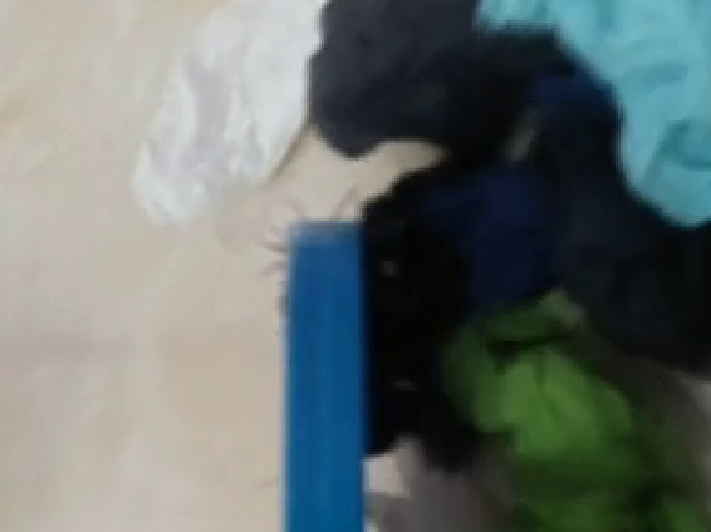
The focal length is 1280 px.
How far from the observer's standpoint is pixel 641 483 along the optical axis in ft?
0.538

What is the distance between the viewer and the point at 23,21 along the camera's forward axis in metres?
0.315

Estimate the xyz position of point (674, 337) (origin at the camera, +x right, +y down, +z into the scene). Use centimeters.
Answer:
(4.0, 0.9, 16.0)

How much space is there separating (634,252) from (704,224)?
0.037 ft

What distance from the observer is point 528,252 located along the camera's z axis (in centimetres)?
18.3

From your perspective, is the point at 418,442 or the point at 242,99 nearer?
the point at 418,442

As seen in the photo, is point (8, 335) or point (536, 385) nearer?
point (536, 385)

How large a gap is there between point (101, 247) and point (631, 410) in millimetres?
142

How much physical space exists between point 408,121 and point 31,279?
130mm

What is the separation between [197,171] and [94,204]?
0.115 feet

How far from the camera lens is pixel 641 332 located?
0.525 feet

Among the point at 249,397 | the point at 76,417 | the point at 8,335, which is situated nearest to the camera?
the point at 249,397

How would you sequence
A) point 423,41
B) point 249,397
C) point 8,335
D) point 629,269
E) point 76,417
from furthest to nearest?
point 8,335 → point 76,417 → point 249,397 → point 423,41 → point 629,269

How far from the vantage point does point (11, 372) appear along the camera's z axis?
28.8cm

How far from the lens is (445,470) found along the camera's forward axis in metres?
0.196

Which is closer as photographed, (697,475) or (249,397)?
(697,475)

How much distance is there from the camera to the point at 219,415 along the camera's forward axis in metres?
0.237

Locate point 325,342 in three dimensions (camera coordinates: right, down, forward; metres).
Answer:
(-0.003, 0.008, 0.136)

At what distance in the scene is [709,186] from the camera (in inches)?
5.88

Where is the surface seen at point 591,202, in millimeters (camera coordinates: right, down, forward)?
(30, -8, 161)

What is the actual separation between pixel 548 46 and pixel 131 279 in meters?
0.118

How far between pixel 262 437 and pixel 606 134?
9.3 centimetres

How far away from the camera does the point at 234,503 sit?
0.230m
